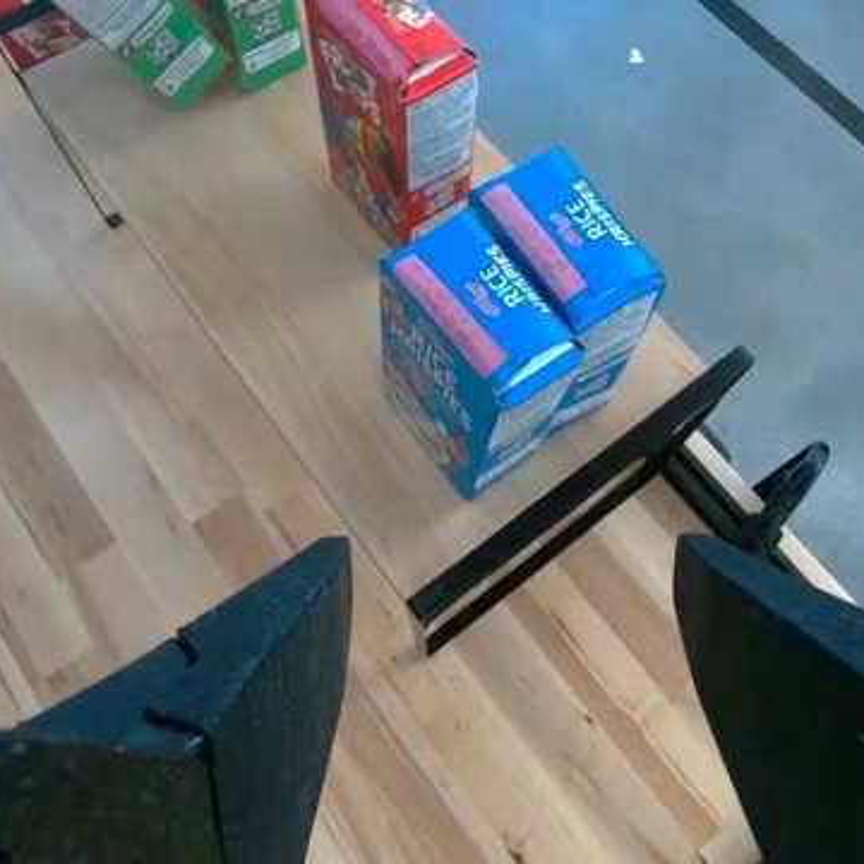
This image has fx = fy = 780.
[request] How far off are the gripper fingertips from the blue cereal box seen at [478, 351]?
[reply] The gap is 16 cm.
